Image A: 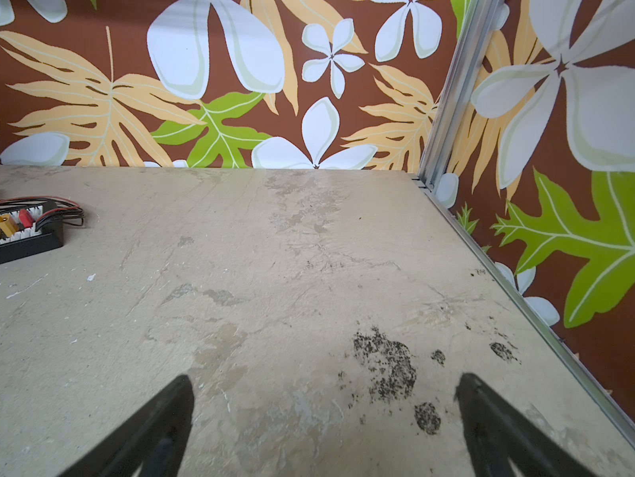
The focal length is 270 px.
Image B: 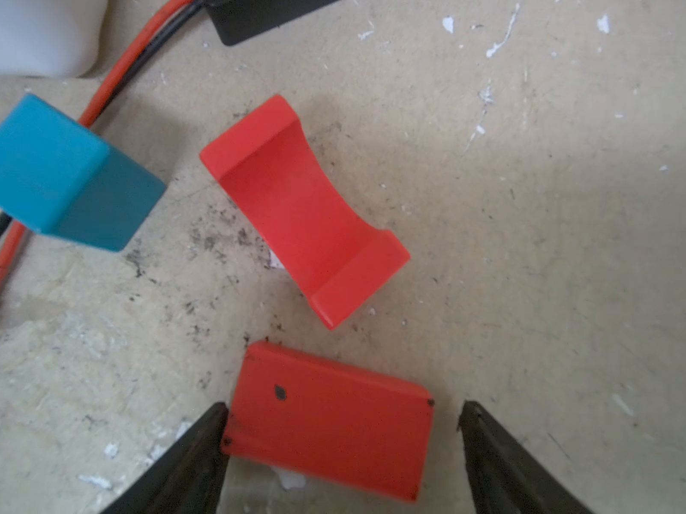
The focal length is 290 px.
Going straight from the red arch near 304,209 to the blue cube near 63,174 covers seven centimetres.
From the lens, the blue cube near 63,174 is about eight centimetres away.
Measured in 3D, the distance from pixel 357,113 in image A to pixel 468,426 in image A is forty-five centimetres.
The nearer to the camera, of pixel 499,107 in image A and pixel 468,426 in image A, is pixel 468,426 in image A.
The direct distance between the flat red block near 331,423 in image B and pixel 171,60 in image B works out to fourteen centimetres.
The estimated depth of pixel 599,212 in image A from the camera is twenty-six centimetres.
